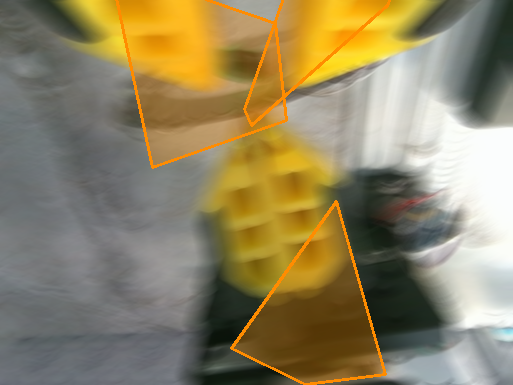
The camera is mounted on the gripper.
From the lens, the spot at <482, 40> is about twenty-six centimetres away.
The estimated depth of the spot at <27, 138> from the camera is thirty-three centimetres.
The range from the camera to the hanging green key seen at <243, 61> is eleven centimetres.
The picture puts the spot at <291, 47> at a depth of eight centimetres.
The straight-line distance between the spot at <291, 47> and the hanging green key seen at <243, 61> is three centimetres.
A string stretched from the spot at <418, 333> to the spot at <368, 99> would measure twenty-four centimetres.
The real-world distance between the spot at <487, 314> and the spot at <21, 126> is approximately seventy-seven centimetres.
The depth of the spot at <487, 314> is fifty-seven centimetres.
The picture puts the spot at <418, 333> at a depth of ten centimetres.
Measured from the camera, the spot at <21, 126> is thirty-two centimetres away.
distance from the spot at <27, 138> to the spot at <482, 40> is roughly forty-four centimetres
